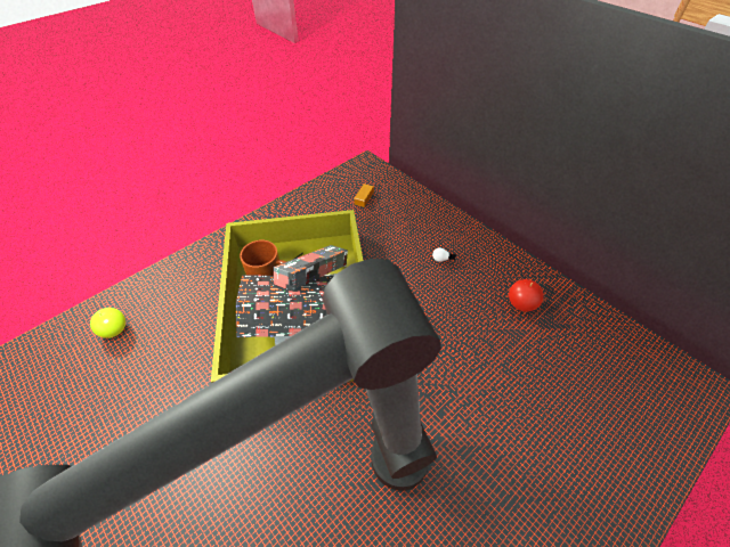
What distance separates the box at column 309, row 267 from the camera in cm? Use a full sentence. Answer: The distance from the camera to the box at column 309, row 267 comes out to 79.1 centimetres.
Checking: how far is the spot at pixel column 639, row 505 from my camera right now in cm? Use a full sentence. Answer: The estimated depth of the spot at pixel column 639, row 505 from the camera is 65.8 centimetres.
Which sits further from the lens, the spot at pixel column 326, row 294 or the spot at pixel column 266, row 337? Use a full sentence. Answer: Comparing how far the spot at pixel column 266, row 337 and the spot at pixel column 326, row 294 are from the camera, the farther is the spot at pixel column 266, row 337.
